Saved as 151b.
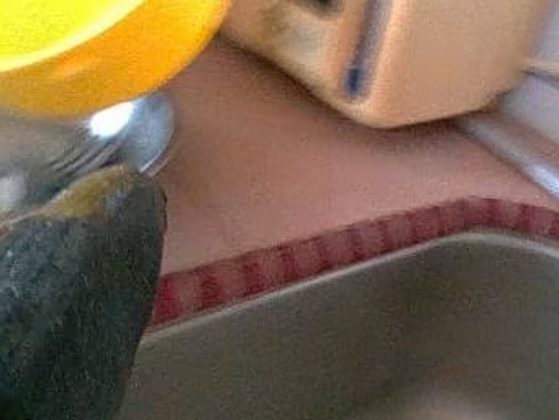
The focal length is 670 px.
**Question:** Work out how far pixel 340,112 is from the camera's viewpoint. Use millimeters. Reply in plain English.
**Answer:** 413 mm or so.

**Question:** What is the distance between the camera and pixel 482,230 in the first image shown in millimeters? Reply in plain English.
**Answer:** Approximately 350 mm.

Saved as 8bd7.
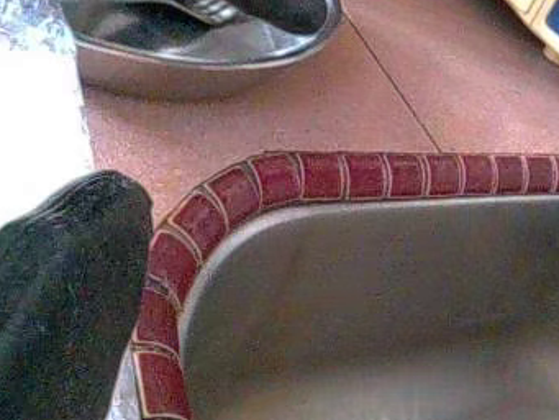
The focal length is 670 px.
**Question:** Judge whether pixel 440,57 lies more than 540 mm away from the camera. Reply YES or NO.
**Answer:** NO

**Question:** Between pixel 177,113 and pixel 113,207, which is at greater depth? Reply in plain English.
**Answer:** The more distant is pixel 177,113.

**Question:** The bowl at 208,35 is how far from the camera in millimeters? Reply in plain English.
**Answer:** 265 mm or so.

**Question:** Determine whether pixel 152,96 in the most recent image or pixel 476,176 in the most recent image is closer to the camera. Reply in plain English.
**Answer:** Pixel 152,96 in the most recent image sits closer.

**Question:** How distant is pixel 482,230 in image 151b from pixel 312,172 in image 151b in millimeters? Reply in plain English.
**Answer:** It comes to 98 mm.

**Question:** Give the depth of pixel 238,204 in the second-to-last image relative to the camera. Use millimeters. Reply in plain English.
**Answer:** The camera is 317 mm from pixel 238,204 in the second-to-last image.

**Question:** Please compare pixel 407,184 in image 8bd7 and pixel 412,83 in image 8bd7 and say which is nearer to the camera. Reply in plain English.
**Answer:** Pixel 407,184 in image 8bd7 is nearer.

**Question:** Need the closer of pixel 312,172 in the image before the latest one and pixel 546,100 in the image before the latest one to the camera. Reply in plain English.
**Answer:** Pixel 312,172 in the image before the latest one, it seems.

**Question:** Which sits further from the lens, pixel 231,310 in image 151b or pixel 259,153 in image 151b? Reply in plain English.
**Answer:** Pixel 259,153 in image 151b is the farther one.

